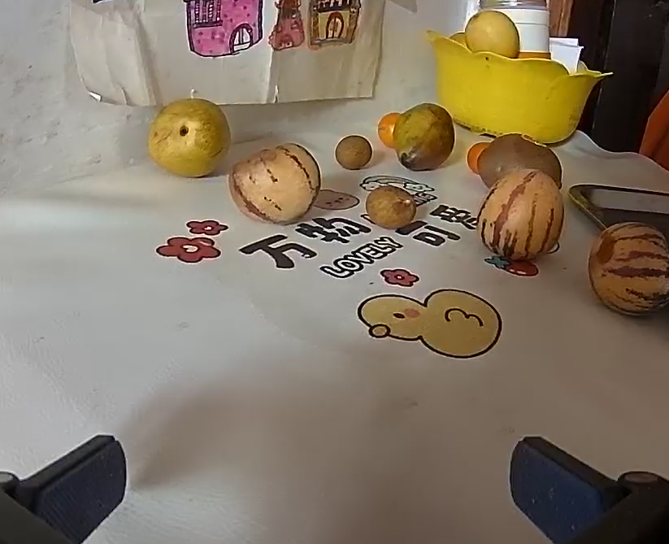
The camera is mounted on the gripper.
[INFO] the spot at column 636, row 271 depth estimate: 27.6 cm
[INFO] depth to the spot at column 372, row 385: 21.6 cm
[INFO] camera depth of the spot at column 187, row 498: 15.6 cm
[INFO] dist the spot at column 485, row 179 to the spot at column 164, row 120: 23.7 cm
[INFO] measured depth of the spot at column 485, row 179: 44.4 cm
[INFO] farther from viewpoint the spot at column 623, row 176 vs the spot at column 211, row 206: the spot at column 623, row 176
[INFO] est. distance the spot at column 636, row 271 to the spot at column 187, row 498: 23.5 cm
